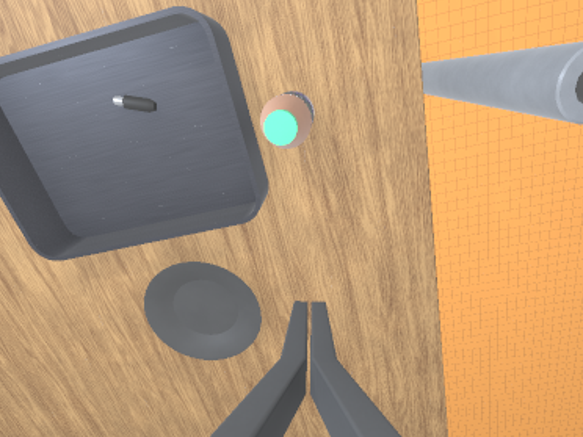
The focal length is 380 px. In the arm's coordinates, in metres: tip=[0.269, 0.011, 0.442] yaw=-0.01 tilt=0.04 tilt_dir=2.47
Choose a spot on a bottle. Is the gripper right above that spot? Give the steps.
Bottle: at (284, 122)
Going straight down, the gripper lands at: (324, 130)
Gap right in the image ≈ -0.035 m
Gap up in the image ≈ 0.025 m
Image right, in the arm's axes = (cos(yaw), sin(yaw)) = (cos(-0.01), sin(-0.01)) = (1.000, -0.010)
Image up, in the arm's axes = (-sin(yaw), cos(yaw)) = (0.010, 1.000)
Move = gap right × image right + gap up × image up = -0.035 × (1.000, -0.010) + 0.025 × (0.010, 1.000) = (-0.035, 0.025) m
New position = tip + move = (0.269, 0.011) + (-0.035, 0.025) = (0.234, 0.036) m
Distance to move = √((-0.035)² + 0.025²) = 0.043 m
Lined up (within 0.02 m)? 0.043 ≥ 0.02, so no
